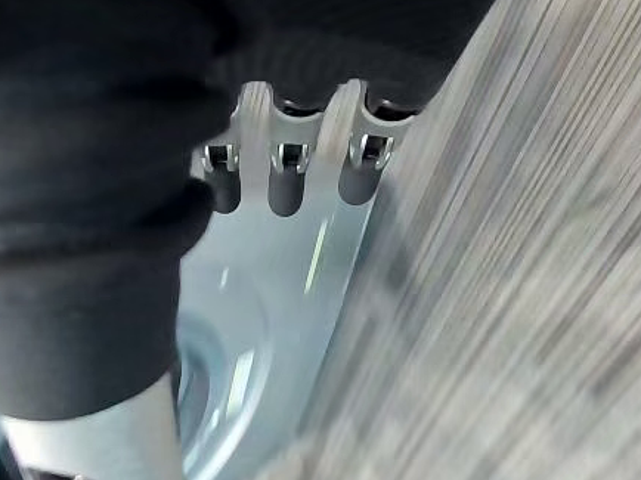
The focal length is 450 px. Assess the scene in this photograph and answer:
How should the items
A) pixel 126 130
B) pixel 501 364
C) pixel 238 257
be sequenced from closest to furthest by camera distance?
pixel 126 130
pixel 238 257
pixel 501 364

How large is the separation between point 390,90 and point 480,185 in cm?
55.5

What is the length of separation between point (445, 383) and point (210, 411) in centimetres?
36.0

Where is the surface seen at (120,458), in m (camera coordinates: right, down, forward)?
(-0.028, 0.031, 0.059)

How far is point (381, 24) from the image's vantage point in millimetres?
66

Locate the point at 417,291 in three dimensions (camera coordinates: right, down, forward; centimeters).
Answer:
(14.6, 7.9, 69.0)

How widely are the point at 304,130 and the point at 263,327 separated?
1.484 feet

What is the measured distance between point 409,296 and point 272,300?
23.9cm

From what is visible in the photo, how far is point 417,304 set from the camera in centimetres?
69.3

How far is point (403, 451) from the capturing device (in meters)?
0.767

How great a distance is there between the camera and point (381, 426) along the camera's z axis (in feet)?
2.574

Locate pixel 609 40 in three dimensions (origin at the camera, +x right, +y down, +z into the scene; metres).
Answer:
(0.301, -0.208, 0.503)

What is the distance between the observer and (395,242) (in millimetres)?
697

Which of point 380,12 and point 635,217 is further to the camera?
point 635,217

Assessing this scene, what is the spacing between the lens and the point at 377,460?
2.652 ft

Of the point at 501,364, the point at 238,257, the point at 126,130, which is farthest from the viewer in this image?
the point at 501,364

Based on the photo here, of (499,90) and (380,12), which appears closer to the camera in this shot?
(380,12)

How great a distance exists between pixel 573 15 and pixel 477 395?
1.616 ft

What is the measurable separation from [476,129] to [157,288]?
0.603 m

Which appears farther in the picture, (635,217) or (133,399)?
(635,217)

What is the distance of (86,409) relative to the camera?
0.055 metres

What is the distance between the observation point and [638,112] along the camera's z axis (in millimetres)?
500

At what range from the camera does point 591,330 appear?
564 millimetres
